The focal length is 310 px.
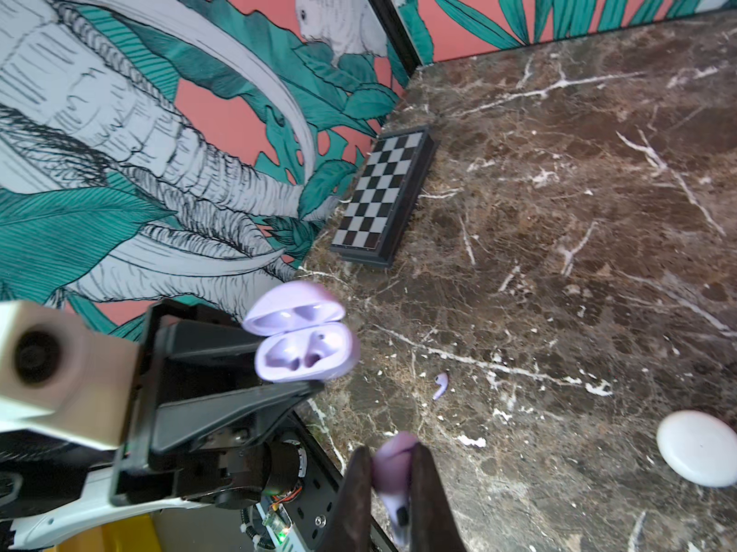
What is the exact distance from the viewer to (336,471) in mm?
421

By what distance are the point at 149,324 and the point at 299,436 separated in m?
0.349

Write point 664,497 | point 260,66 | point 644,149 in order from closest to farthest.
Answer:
1. point 664,497
2. point 644,149
3. point 260,66

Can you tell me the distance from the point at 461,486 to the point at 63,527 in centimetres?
33.2

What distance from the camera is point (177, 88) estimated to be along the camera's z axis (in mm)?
508

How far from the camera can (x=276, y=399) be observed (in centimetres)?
15.5

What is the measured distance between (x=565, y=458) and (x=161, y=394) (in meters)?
0.332

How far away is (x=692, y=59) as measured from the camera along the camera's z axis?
0.360 metres

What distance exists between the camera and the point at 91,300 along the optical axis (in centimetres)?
51.9

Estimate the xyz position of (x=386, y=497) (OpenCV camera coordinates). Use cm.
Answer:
(0.6, 5.9, 8.7)

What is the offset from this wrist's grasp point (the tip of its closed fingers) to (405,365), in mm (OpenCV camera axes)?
(46, 63, 330)

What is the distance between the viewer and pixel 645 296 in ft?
0.960

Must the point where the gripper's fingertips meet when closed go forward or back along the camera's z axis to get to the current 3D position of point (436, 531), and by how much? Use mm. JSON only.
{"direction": "back", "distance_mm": 33}

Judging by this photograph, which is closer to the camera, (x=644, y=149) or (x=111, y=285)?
(x=644, y=149)

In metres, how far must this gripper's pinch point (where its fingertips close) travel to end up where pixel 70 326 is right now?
0.134

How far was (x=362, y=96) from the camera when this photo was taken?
27.96 inches

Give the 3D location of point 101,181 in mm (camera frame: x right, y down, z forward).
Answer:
(-392, -129, 485)

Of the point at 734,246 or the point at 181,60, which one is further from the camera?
the point at 181,60

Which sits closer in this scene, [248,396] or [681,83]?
[248,396]

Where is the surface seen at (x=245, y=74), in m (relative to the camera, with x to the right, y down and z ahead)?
(-0.211, -0.326, 0.560)

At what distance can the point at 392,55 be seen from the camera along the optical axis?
0.728 meters

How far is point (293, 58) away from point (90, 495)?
2.124 feet

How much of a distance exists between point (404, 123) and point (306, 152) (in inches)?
8.53

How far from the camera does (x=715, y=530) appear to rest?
0.209 metres

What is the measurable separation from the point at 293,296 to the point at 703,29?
585 mm

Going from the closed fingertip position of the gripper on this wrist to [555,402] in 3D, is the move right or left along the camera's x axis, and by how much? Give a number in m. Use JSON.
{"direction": "right", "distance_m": 0.185}

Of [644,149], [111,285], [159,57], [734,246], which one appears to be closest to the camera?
[734,246]
